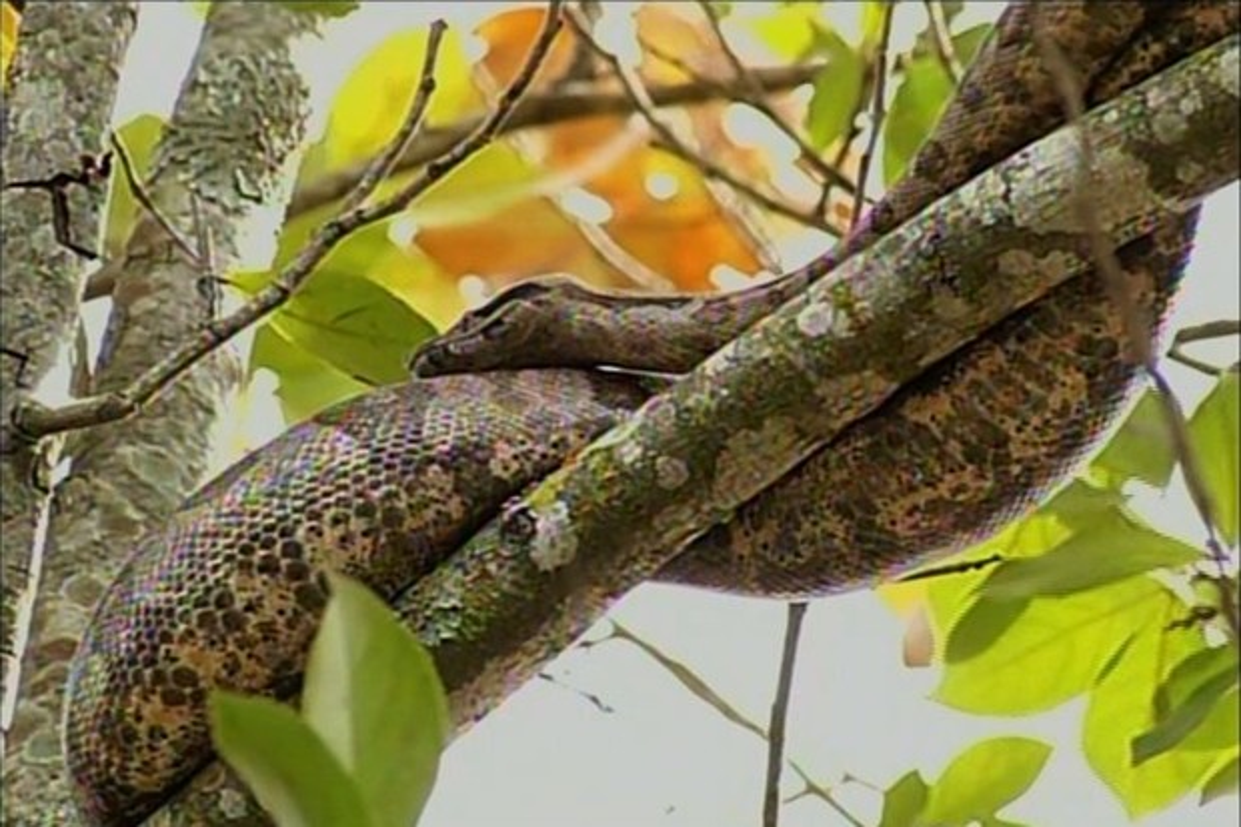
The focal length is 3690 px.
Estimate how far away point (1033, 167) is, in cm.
131.0
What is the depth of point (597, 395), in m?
1.51
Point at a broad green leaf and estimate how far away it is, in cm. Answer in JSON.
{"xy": [1051, 649], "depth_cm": 165.5}
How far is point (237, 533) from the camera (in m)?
1.49
